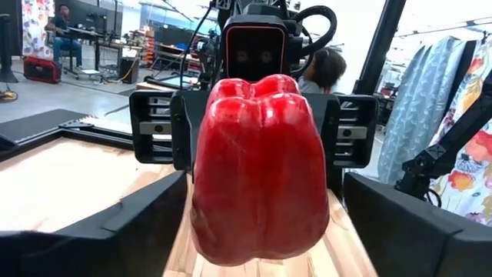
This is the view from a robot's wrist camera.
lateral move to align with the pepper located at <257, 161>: 6 mm to the left
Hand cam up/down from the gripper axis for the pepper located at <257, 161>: up
